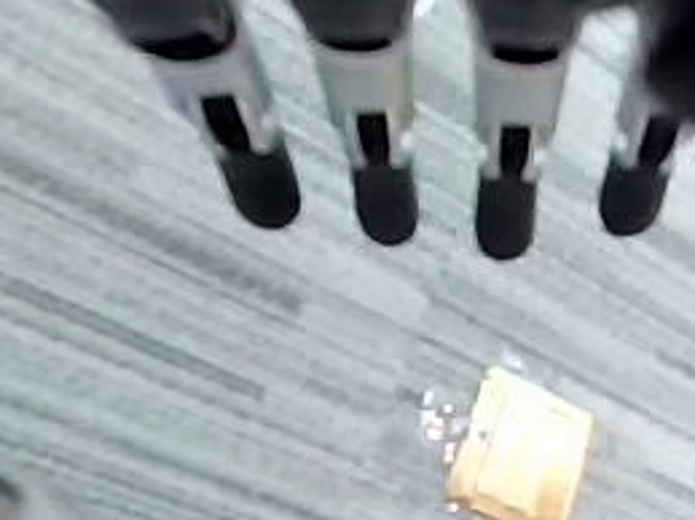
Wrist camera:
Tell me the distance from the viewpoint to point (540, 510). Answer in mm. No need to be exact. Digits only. 605
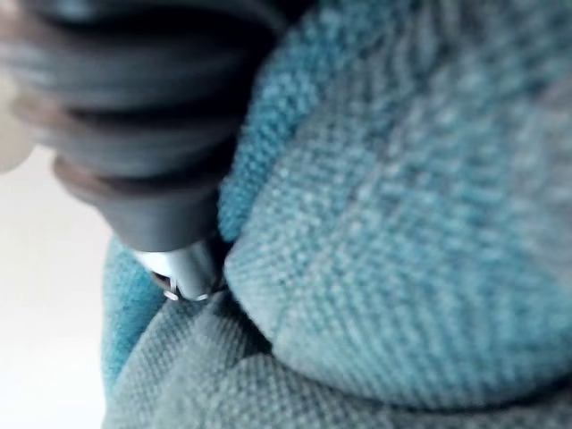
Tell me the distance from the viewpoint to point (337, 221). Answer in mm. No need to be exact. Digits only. 49
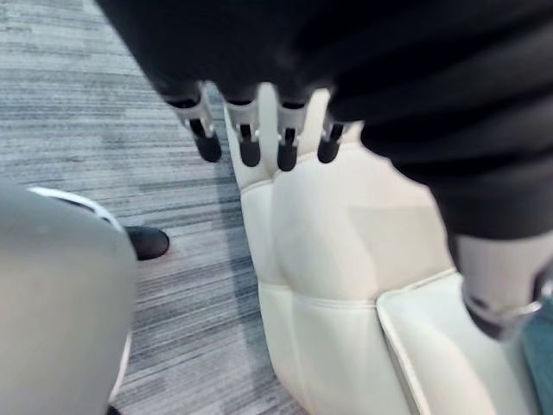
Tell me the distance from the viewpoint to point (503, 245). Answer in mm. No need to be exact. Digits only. 92
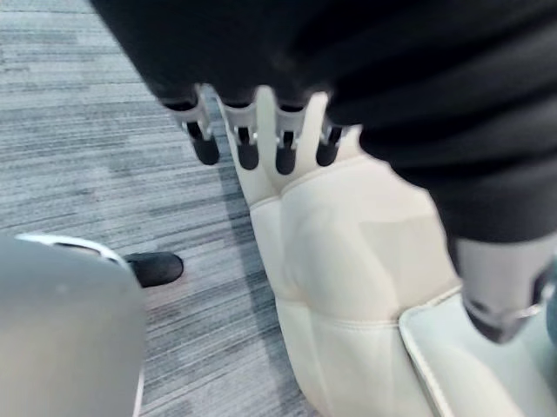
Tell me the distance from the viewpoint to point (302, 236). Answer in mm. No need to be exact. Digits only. 343
